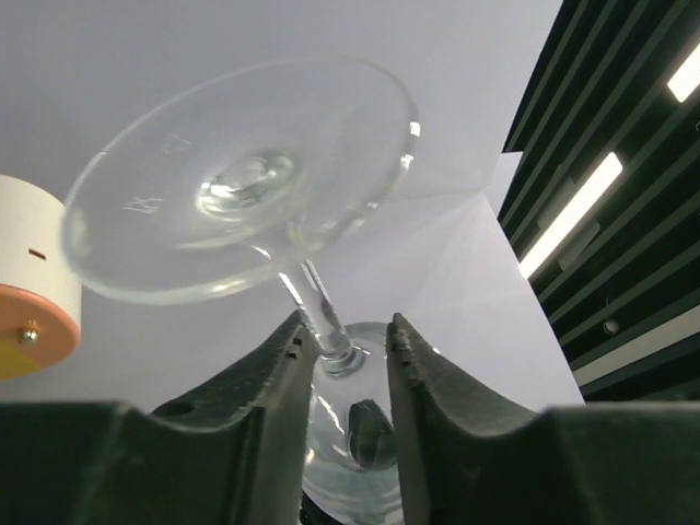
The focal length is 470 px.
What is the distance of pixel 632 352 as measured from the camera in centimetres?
220.0

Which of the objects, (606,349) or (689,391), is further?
(606,349)

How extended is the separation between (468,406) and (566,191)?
8.897ft

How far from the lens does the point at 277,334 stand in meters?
0.120

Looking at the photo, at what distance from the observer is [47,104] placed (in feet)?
2.017

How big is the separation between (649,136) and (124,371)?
213.1cm

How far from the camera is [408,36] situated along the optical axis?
635 mm

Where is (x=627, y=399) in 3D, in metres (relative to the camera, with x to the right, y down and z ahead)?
(1.365, 0.675, 2.282)

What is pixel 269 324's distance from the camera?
80.9 cm

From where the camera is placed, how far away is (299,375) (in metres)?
0.105

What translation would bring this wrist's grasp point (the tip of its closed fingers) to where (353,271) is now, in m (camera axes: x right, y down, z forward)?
(0.008, -0.002, 0.703)

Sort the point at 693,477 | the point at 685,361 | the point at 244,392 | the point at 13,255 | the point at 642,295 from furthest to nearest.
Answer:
the point at 642,295 → the point at 685,361 → the point at 13,255 → the point at 244,392 → the point at 693,477

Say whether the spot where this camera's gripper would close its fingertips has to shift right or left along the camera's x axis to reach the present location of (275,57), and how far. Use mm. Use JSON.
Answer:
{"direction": "left", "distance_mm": 97}

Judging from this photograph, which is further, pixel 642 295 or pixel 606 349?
pixel 606 349

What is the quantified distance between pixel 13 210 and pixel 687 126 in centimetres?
214.9

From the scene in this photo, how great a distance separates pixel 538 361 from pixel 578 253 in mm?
1985

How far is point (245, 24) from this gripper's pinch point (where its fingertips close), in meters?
0.541

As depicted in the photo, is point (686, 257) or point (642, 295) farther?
point (642, 295)

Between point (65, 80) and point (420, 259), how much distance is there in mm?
600

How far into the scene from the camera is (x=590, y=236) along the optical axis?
7.854 ft

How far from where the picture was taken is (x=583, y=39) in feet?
7.351

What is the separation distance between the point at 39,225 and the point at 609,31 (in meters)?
2.363

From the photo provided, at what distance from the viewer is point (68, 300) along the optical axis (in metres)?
0.596

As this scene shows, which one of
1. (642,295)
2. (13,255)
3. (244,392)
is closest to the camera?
(244,392)

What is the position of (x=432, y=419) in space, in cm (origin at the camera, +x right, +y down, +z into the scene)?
(1.2, 2.3, 7.0)

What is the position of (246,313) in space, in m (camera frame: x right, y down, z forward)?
(-0.178, 0.088, 0.819)

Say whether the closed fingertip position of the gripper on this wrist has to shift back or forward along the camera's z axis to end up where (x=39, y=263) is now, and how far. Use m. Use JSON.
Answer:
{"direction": "forward", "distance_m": 0.412}
